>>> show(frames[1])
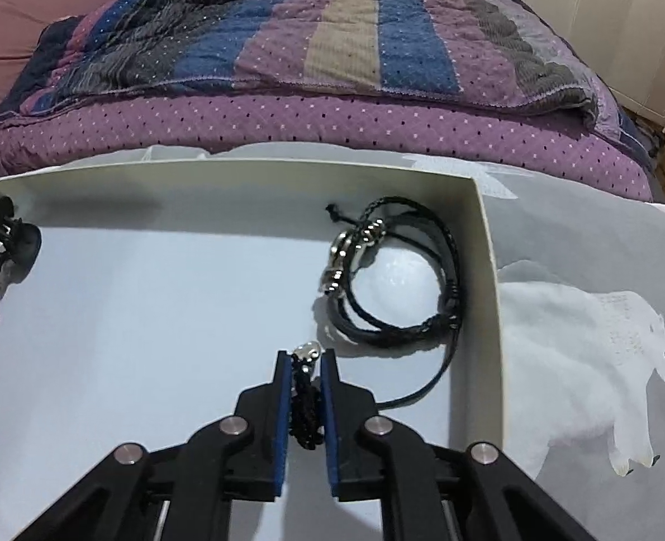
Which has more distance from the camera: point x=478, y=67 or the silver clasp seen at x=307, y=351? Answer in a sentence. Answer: Ranking the silver clasp seen at x=307, y=351 and point x=478, y=67 by depth, the farther comes out as point x=478, y=67.
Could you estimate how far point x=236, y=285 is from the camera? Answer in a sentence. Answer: Point x=236, y=285 has a depth from the camera of 15.7 cm.
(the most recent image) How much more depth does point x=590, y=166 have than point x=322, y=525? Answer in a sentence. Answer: The front-to-back separation from point x=322, y=525 back to point x=590, y=166 is 49.0 cm.
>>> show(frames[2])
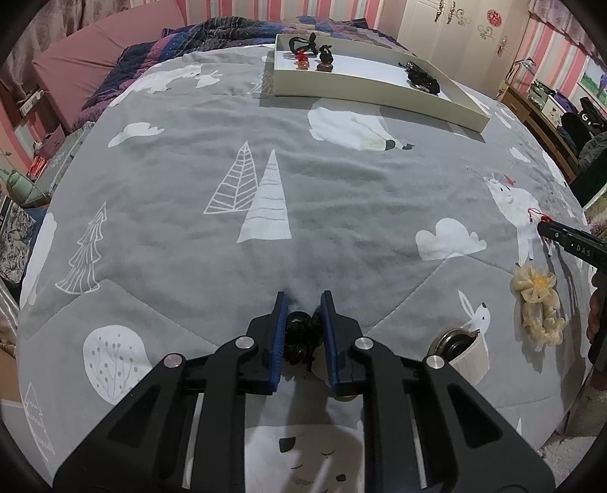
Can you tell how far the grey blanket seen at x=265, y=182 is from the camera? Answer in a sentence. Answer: In camera coordinates, the grey blanket seen at x=265, y=182 has a depth of 16.9 cm.
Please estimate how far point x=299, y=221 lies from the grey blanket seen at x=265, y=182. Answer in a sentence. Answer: The distance from point x=299, y=221 to the grey blanket seen at x=265, y=182 is 4.3 cm.
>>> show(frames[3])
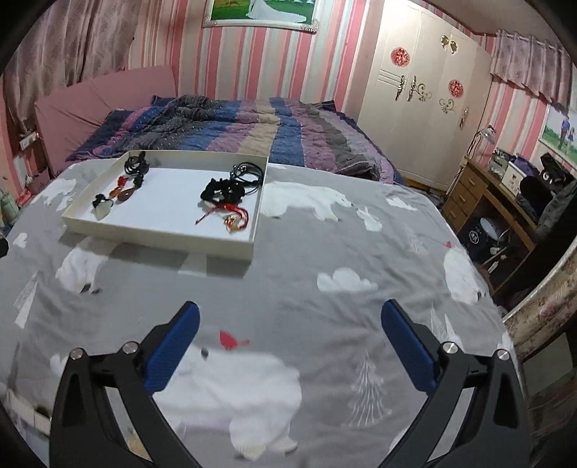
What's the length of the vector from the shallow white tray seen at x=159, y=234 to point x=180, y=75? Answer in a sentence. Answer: The 3D distance between the shallow white tray seen at x=159, y=234 and point x=180, y=75 comes to 302.7 cm.
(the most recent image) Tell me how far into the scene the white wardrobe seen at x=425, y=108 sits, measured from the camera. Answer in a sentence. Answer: Seen from the camera, the white wardrobe seen at x=425, y=108 lies at a depth of 177.5 cm.
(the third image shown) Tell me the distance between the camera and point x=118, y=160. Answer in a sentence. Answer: The distance from the camera to point x=118, y=160 comes out to 35.4 cm.
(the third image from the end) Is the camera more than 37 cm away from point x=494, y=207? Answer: no
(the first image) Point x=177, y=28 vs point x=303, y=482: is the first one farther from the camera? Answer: yes
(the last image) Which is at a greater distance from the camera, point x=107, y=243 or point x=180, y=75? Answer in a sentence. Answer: From the camera's viewpoint, the farther of point x=107, y=243 and point x=180, y=75 is point x=180, y=75.
